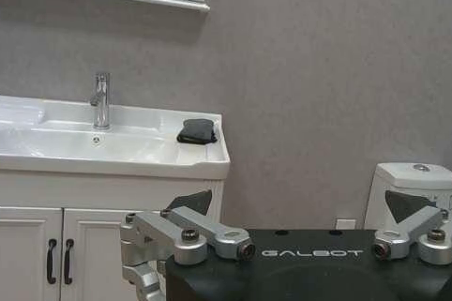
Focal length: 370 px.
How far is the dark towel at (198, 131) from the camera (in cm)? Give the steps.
Real size ≈ 10.5 cm
Endpoints: (180, 131), (213, 131)
Size in the image = 213 − 180 = 33 px
Depth = focal length × real size ÷ size in the image = 370 × 10.5 ÷ 33 = 117.7 cm
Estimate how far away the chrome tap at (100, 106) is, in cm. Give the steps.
Real size ≈ 18.6 cm
Endpoints: (100, 72), (100, 128)
Size in the image = 128 − 72 = 56 px
Depth = focal length × real size ÷ size in the image = 370 × 18.6 ÷ 56 = 122.9 cm
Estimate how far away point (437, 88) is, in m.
1.507
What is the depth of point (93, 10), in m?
1.183
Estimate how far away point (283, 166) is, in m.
1.436
